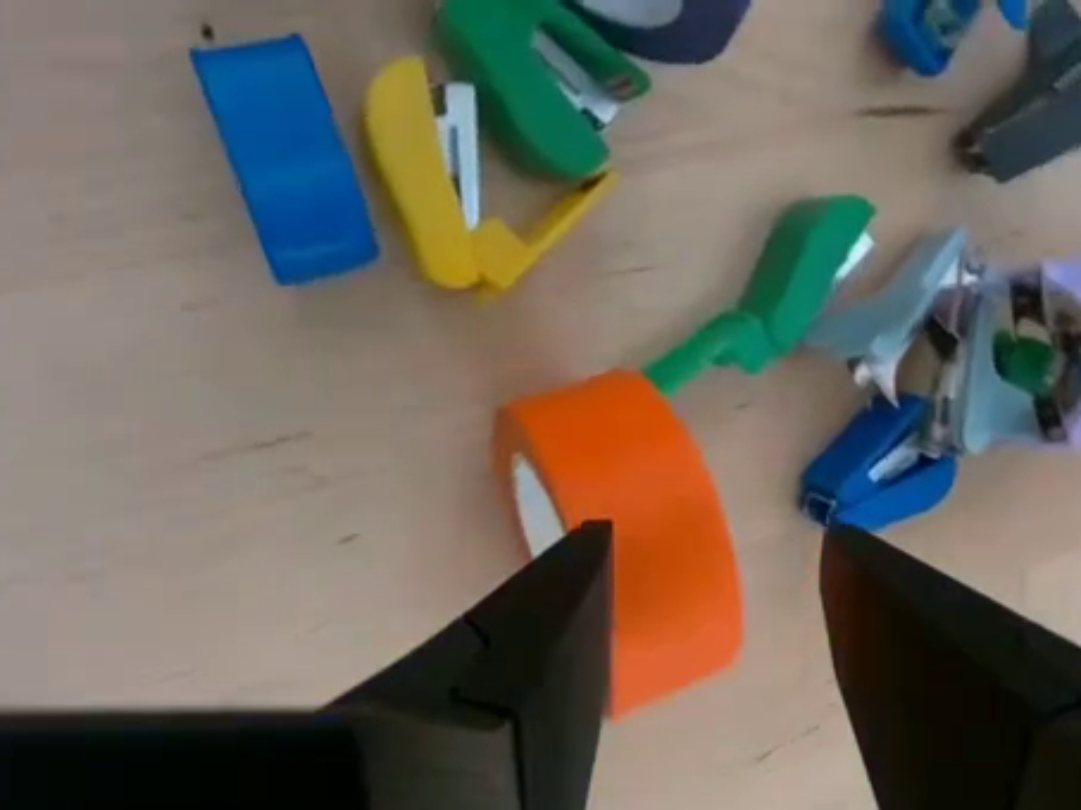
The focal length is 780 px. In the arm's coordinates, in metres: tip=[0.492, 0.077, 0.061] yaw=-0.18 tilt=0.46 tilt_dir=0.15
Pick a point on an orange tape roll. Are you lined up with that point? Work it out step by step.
Orange tape roll: pixel (596, 453)
Where the gripper would land: (673, 522)
Error right in the picture ≈ -0.010 m
Error up in the picture ≈ 0.010 m
Picture right, in the arm's axes = (cos(yaw), sin(yaw)) = (cos(-0.18), sin(-0.18)) = (0.984, -0.179)
Picture up, in the arm's axes = (-sin(yaw), cos(yaw)) = (0.179, 0.984)
Move = error right × picture right + error up × picture up = -0.010 × (0.984, -0.179) + 0.010 × (0.179, 0.984) = (-0.008, 0.012) m
Goal = tip + move = (0.492, 0.077) + (-0.008, 0.012) = (0.484, 0.089) m
Length of the move = √((-0.008)² + 0.012²) = 0.014 m
Lined up (within 0.02 m)? 0.014 < 0.02, so yes
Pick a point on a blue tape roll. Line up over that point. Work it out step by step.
Blue tape roll: pixel (263, 91)
Where the gripper would land: (673, 522)
Error right in the picture ≈ -0.055 m
Error up in the picture ≈ 0.066 m
Picture right, in the arm's axes = (cos(yaw), sin(yaw)) = (cos(-0.18), sin(-0.18)) = (0.984, -0.179)
Picture up, in the arm's axes = (-sin(yaw), cos(yaw)) = (0.179, 0.984)
Move = error right × picture right + error up × picture up = -0.055 × (0.984, -0.179) + 0.066 × (0.179, 0.984) = (-0.042, 0.075) m
Goal = tip + move = (0.492, 0.077) + (-0.042, 0.075) = (0.450, 0.152) m
Length of the move = √((-0.042)² + 0.075²) = 0.086 m
Already lined up (within 0.02 m)? 0.086 ≥ 0.02, so no
